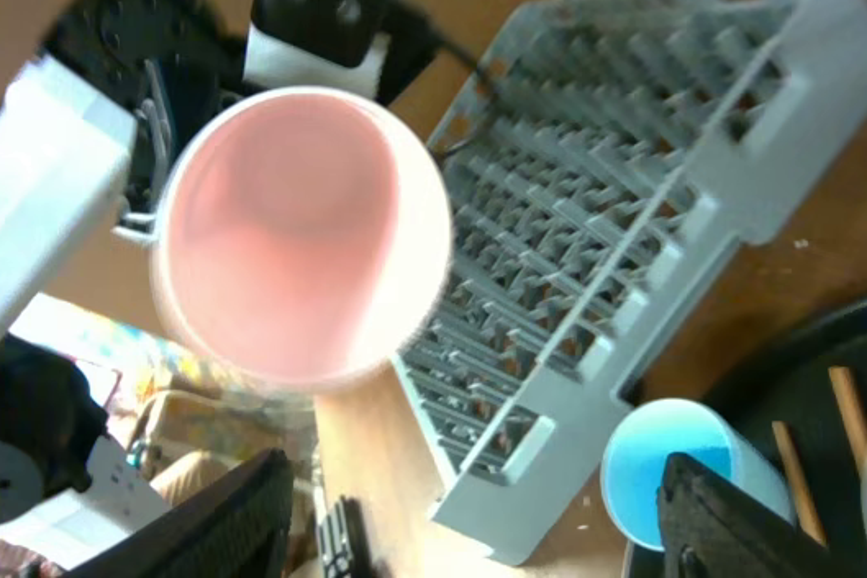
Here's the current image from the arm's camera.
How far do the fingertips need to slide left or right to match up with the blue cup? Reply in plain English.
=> 11.1 centimeters right, roughly.
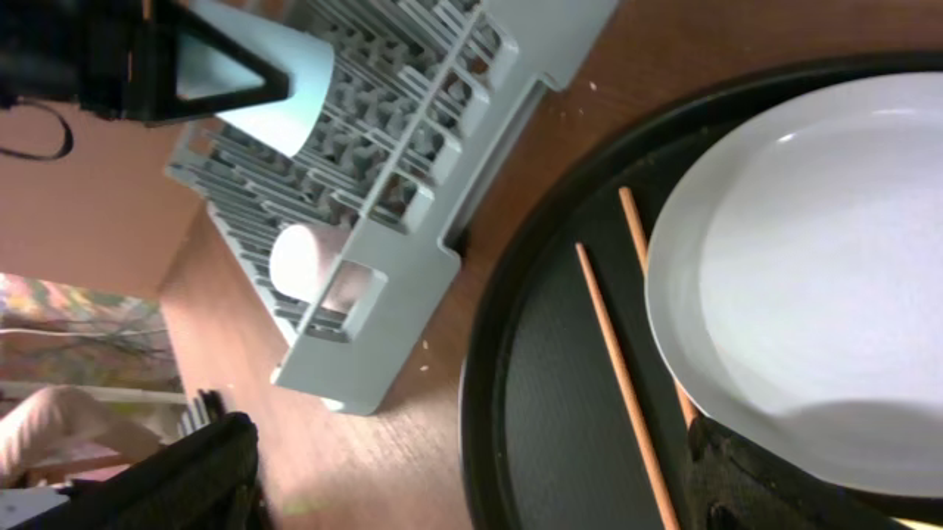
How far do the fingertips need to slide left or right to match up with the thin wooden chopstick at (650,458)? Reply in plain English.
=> 9.9 centimeters right, roughly.
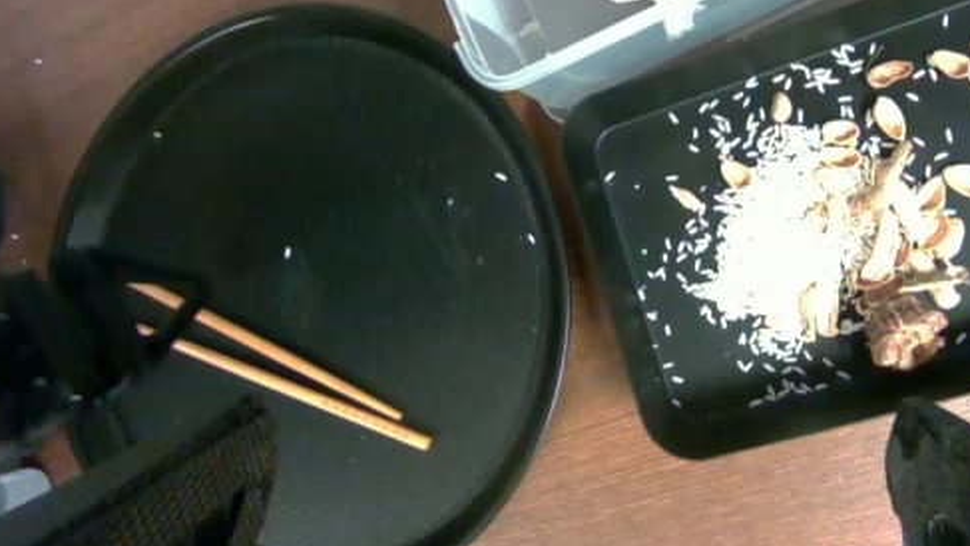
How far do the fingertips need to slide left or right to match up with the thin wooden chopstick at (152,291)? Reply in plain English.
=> 29.0 centimeters left, roughly.
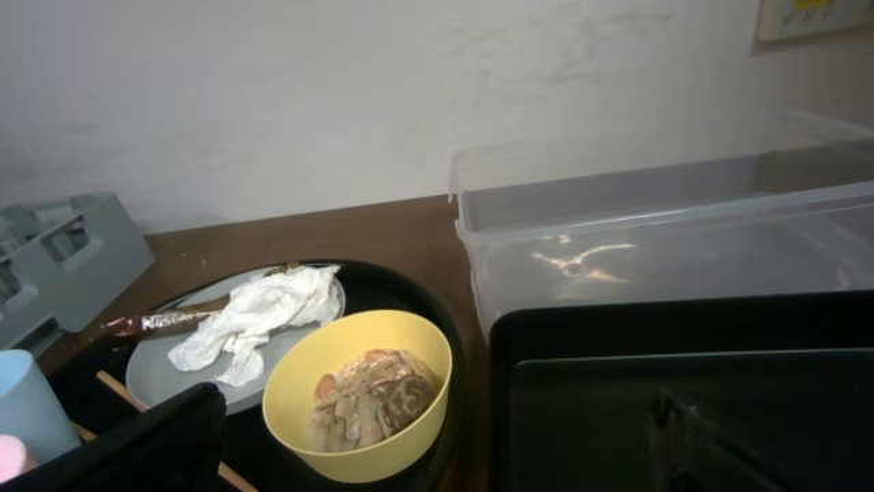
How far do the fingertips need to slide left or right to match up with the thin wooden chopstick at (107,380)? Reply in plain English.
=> 28.0 centimeters left, roughly.
